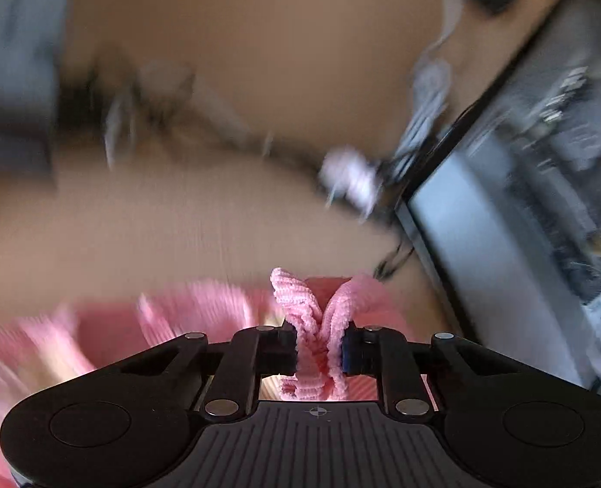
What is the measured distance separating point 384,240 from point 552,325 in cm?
21.8

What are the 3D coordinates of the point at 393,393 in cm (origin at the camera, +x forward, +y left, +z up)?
(6.4, -2.0, -3.3)

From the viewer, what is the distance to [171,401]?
60 mm

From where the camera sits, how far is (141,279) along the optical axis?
218 millimetres

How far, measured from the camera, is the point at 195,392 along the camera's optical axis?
70 mm

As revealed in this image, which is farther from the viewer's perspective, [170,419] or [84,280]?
[84,280]

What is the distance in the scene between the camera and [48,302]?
0.556ft

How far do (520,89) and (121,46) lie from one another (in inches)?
16.19

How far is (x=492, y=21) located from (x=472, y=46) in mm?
46

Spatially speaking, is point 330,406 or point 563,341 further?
point 563,341

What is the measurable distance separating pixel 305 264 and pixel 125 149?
213 mm

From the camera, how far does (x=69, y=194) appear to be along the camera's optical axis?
0.730 ft

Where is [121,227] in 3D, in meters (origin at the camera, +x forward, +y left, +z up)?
(0.234, 0.145, 0.012)

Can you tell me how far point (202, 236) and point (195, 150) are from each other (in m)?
0.114

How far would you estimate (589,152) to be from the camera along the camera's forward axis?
19.4cm

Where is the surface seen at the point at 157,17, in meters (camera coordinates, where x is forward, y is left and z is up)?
(0.227, 0.139, 0.211)

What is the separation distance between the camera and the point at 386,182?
0.423 meters

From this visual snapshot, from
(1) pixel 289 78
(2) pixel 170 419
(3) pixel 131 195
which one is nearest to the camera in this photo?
(2) pixel 170 419

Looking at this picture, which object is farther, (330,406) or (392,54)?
(392,54)

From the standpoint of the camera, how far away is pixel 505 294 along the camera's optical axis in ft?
0.876

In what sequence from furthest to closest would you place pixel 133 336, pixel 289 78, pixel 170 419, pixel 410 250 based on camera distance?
pixel 410 250 > pixel 289 78 > pixel 133 336 > pixel 170 419

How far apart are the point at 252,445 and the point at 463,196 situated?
34.4 cm

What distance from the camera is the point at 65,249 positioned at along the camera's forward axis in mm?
197
